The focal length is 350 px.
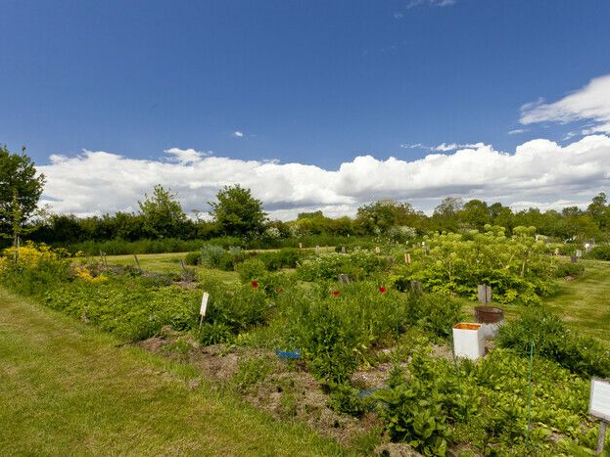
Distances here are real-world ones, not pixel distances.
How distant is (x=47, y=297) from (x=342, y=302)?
298 inches

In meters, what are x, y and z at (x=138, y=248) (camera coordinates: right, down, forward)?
(-12.63, 1.50, 25.87)

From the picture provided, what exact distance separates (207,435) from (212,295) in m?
3.28

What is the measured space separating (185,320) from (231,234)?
24141 mm

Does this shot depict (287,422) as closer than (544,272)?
Yes

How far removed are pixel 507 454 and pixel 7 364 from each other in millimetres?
6233

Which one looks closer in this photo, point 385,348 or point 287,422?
point 287,422

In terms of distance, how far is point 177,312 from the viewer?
21.0 feet

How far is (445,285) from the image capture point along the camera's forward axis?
992 centimetres

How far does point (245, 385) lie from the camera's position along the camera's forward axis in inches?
159

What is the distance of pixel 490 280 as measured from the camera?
31.5ft

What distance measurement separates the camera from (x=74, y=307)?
7505mm

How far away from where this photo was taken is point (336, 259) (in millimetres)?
13567

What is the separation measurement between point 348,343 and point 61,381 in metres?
3.69

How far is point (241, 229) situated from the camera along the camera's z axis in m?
29.8

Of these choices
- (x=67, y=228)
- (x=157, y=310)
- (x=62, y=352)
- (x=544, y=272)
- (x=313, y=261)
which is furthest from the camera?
(x=67, y=228)

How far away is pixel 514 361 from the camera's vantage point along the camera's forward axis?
4474 millimetres

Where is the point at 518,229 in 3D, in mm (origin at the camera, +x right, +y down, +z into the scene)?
(5857, 33, 9725)

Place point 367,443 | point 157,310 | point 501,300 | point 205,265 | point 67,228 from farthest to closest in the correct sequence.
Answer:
point 67,228 → point 205,265 → point 501,300 → point 157,310 → point 367,443

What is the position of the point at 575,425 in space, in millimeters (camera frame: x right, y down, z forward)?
(2487, 1817, 3275)

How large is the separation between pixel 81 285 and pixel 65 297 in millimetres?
1105

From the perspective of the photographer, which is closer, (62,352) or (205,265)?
(62,352)

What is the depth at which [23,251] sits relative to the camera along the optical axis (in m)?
11.1
